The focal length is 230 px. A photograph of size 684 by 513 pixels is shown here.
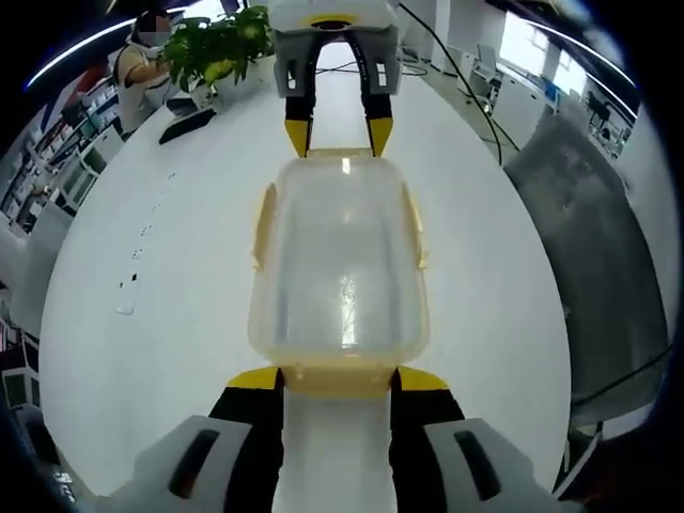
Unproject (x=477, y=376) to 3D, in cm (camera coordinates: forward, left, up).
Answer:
(16.3, -13.0, -10.5)

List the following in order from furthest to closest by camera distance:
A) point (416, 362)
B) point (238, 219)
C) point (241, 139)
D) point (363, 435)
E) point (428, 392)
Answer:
1. point (241, 139)
2. point (238, 219)
3. point (416, 362)
4. point (363, 435)
5. point (428, 392)

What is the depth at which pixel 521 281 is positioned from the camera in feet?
0.666

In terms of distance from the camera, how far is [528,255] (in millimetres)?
218

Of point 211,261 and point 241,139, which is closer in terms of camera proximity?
point 211,261

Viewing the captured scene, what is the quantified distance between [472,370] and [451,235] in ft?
0.483

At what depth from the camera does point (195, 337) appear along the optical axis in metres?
0.189

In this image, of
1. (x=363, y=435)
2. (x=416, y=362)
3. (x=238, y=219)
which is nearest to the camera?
(x=363, y=435)

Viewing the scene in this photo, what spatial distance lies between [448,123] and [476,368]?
0.445 metres

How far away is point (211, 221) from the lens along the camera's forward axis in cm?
25.5

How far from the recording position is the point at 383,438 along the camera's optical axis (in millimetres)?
145

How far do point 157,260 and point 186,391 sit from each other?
0.176 m

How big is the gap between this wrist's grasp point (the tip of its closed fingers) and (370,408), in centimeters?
8.2

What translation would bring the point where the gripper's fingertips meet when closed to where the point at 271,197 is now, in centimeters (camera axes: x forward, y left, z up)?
(2.0, 4.2, 9.6)

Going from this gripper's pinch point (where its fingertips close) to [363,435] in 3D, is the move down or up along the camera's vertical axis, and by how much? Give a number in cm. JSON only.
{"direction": "down", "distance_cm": 9.1}

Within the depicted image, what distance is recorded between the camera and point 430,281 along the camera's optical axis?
0.688 feet

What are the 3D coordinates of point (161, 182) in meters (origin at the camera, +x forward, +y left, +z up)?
(0.314, 0.338, 0.158)

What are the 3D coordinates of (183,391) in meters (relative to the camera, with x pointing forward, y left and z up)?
(0.162, 0.157, -0.129)

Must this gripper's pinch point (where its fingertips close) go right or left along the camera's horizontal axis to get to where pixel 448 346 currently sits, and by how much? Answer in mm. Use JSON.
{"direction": "right", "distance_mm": 103}

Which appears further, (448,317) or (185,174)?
(185,174)

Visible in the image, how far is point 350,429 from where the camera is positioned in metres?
0.152

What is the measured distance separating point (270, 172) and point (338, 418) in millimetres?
305

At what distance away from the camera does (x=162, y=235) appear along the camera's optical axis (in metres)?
0.252

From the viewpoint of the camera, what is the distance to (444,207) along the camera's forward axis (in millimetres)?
252

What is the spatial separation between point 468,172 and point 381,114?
0.211 m

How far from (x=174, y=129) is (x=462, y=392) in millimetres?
790
